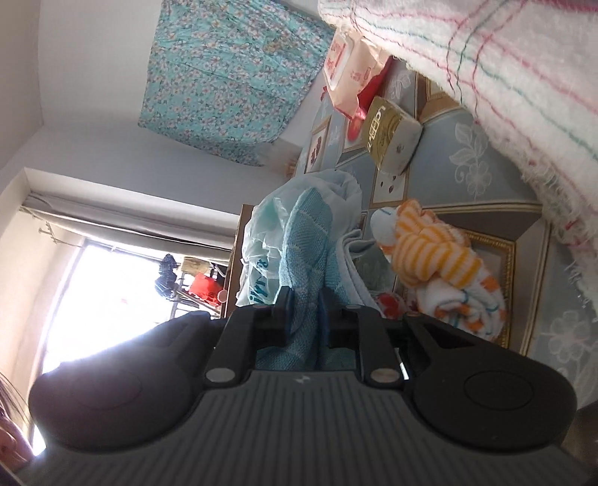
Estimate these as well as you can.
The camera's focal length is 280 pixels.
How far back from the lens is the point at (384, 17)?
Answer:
19.0 cm
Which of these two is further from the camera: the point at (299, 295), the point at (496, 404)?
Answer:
the point at (299, 295)
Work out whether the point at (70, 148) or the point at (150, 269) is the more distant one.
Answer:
the point at (150, 269)
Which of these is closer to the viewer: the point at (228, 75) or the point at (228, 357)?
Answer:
the point at (228, 357)
